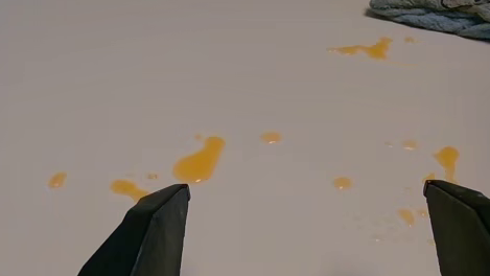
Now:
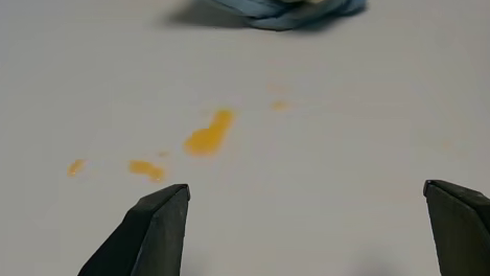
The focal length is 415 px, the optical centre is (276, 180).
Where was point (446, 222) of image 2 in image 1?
on the gripper
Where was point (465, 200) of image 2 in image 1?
on the gripper
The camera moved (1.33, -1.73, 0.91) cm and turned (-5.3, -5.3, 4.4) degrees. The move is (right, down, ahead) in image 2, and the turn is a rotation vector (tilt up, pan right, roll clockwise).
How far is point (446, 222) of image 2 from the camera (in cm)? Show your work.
Match in image 1: it moves with the camera, so can't triangulate
Estimated depth ~ 11.0 cm
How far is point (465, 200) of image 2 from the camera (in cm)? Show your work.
Match in image 1: it moves with the camera, so can't triangulate
Estimated depth ~ 10.2 cm
